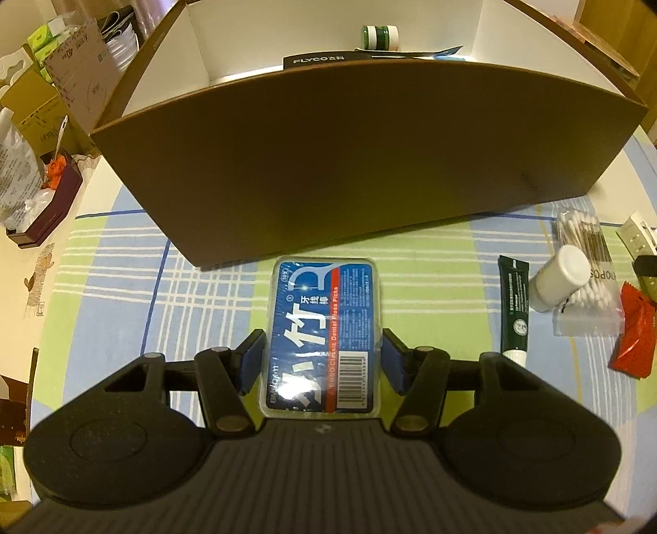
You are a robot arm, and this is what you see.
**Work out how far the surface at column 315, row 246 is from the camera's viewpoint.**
around 19.5 centimetres

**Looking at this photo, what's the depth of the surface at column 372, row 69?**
around 8.8 centimetres

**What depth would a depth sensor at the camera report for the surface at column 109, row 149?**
around 9.0 centimetres

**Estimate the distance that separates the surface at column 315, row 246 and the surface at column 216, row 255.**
around 6.2 centimetres

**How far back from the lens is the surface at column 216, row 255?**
around 17.7 centimetres

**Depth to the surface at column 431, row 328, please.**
around 16.7 centimetres

